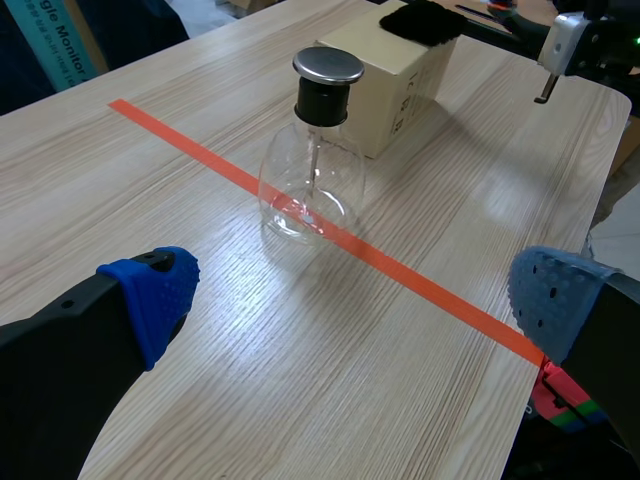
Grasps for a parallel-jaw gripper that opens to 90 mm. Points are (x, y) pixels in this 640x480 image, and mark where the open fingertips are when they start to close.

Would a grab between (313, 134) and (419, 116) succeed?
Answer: No

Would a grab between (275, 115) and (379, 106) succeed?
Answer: Yes

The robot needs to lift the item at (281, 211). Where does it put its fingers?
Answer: [[288, 76], [352, 134]]

